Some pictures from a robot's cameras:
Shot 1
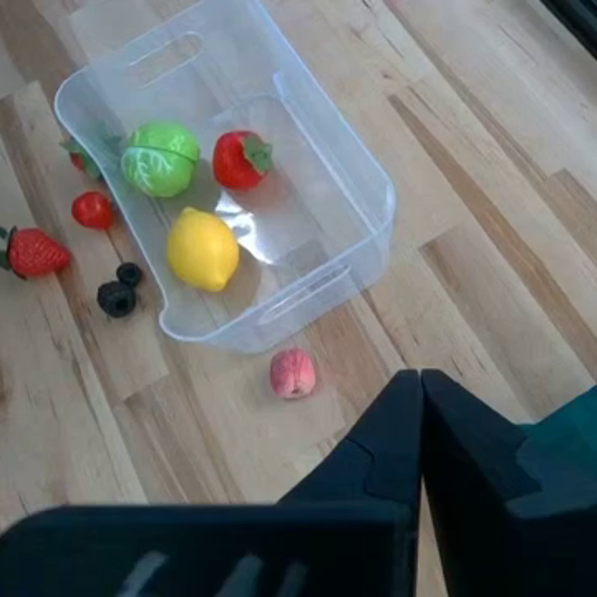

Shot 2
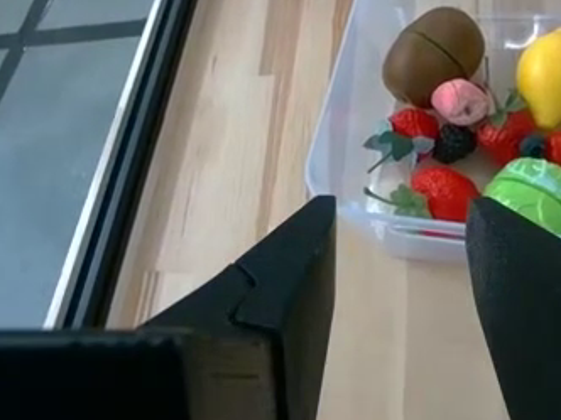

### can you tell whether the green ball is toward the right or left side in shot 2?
right

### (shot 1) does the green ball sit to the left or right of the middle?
left

